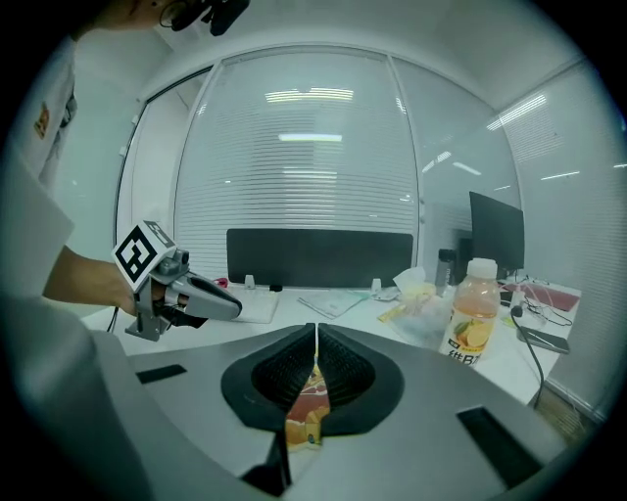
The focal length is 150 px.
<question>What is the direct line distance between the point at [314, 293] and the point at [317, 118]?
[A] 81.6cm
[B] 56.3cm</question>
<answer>A</answer>
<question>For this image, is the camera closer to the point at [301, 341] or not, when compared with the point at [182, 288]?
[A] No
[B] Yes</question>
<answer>B</answer>
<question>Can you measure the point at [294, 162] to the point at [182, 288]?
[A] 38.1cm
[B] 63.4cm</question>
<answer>B</answer>
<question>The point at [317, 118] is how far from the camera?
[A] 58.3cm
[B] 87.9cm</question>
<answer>A</answer>
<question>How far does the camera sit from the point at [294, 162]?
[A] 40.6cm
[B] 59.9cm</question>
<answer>B</answer>
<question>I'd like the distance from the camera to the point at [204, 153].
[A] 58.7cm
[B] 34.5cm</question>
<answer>A</answer>
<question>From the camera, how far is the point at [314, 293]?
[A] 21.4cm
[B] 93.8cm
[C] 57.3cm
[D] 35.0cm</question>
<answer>C</answer>
